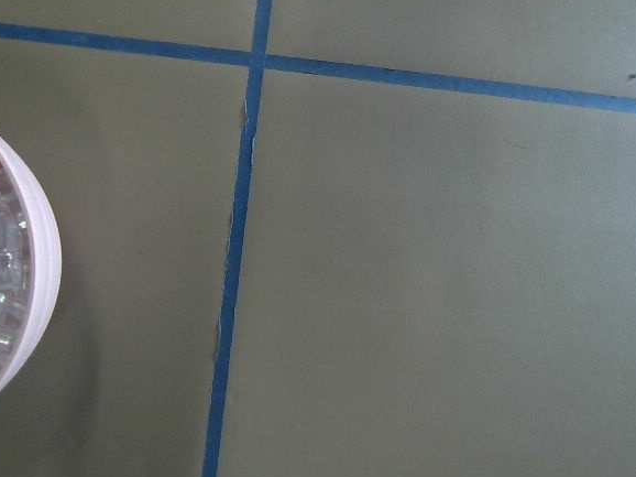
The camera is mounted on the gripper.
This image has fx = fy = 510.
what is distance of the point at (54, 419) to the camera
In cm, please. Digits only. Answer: 34.0
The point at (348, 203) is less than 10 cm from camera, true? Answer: No
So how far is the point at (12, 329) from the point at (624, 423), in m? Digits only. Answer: 0.396
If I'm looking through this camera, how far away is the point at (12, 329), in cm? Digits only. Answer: 28.1
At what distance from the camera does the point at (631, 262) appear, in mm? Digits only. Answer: 353
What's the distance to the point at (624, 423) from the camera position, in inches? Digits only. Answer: 13.9
